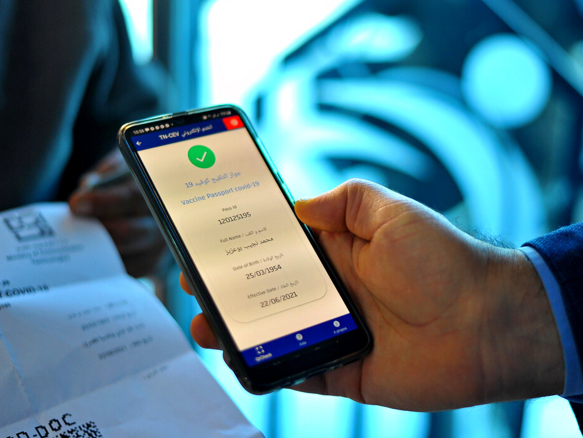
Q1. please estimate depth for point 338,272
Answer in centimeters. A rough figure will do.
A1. 35

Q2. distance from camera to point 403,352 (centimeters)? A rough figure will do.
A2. 32

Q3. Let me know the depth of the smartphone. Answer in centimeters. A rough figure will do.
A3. 33

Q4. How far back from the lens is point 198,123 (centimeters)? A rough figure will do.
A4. 36

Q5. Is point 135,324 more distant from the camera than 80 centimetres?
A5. no

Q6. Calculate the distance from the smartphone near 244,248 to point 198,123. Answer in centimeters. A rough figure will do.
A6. 8

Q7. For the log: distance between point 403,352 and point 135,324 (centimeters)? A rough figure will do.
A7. 14

